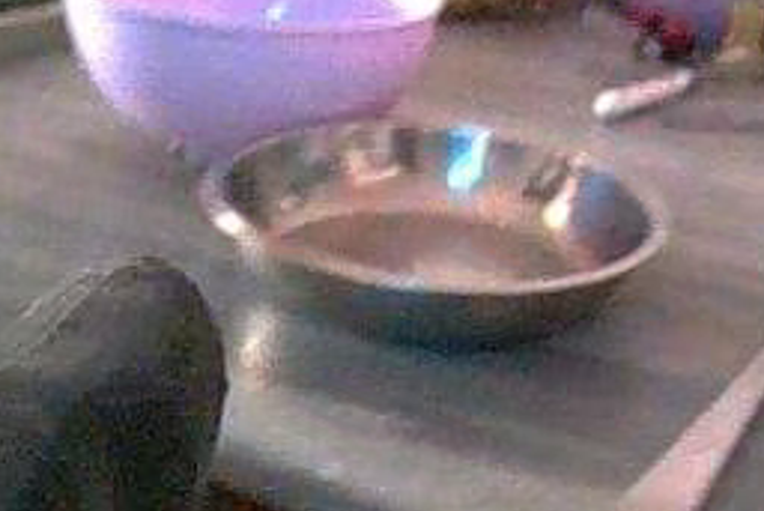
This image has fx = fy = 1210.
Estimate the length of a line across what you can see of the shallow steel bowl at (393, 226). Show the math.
Real size ~ 13.1 cm
Endpoints: (200, 197), (645, 266)
Size in pixels = sqrt((645 - 200)**2 + (266 - 197)**2) = 450 px
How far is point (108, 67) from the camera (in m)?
0.436
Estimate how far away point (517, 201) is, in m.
0.424
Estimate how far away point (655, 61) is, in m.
0.697
